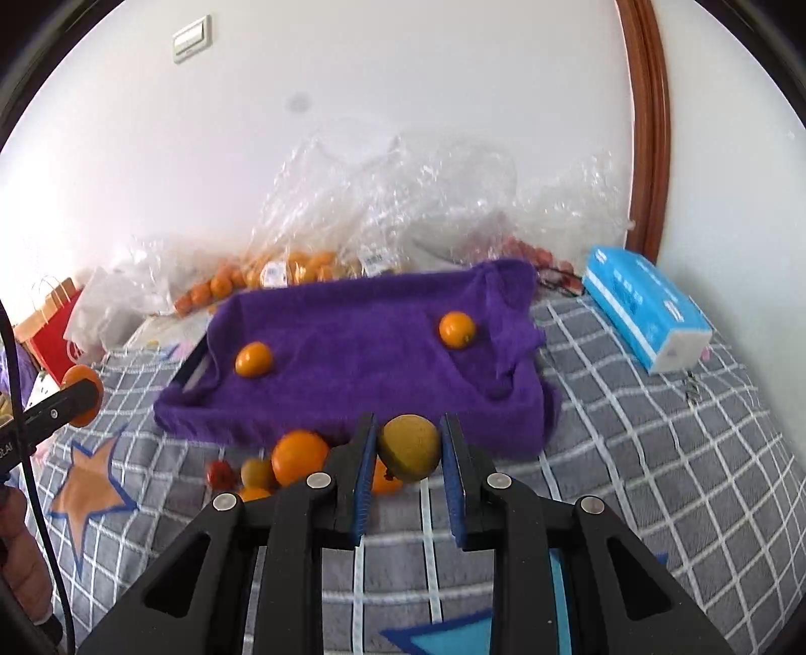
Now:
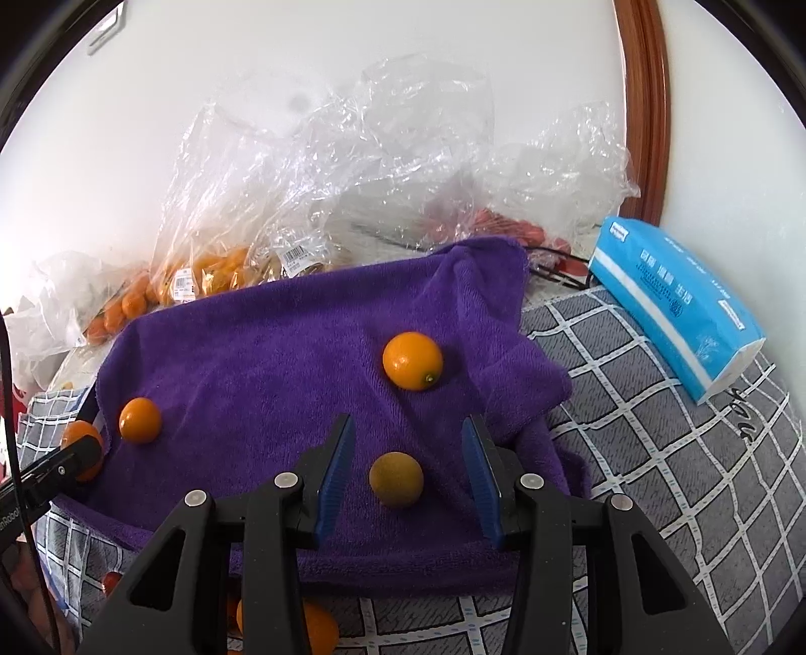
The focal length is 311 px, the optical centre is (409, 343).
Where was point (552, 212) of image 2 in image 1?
[563, 241]
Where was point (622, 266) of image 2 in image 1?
[602, 280]
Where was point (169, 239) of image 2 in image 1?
[264, 237]
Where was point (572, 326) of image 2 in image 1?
[563, 320]
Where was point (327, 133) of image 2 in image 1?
[401, 176]
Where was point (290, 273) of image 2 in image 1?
[369, 273]
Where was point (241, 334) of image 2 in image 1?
[332, 311]
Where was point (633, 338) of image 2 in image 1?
[604, 328]
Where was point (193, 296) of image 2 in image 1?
[285, 283]
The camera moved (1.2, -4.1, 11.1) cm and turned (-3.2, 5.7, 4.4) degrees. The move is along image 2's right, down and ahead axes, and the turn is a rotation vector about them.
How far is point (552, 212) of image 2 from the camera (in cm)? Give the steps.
Match in image 1: (563, 241)
Lens distortion: too large to triangulate
Estimated depth: about 29.5 cm
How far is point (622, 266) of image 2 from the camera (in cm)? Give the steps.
Match in image 1: (602, 280)
Lens distortion: too large to triangulate
Estimated depth: about 19.5 cm
